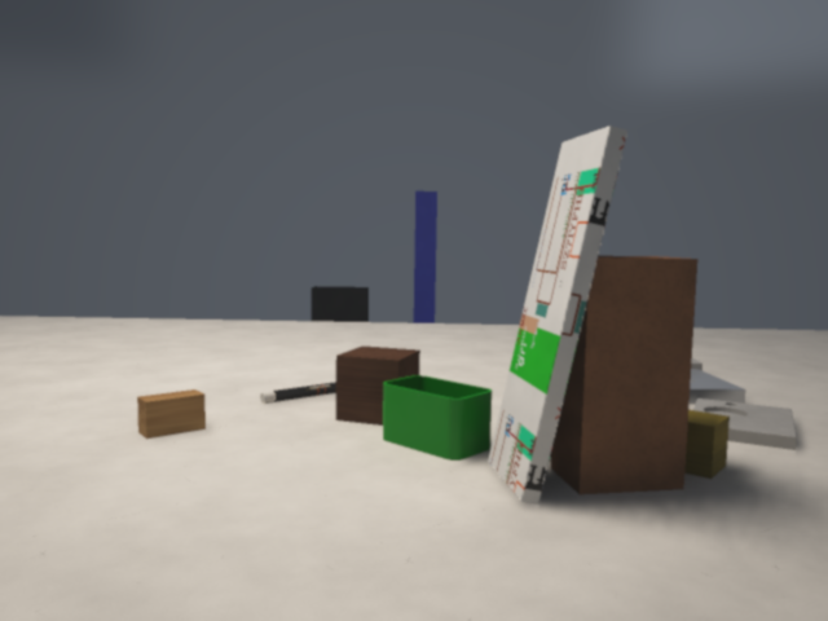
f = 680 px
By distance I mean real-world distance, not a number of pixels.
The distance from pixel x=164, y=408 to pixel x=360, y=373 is 0.140 metres.
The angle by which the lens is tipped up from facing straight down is 84 deg.
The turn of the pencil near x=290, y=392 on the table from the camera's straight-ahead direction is 52 deg.
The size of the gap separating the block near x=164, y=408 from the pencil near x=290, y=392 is 0.070 metres.
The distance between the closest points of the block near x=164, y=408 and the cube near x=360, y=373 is 0.096 metres.
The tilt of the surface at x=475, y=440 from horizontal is 90 deg.
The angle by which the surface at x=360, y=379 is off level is 90 deg.
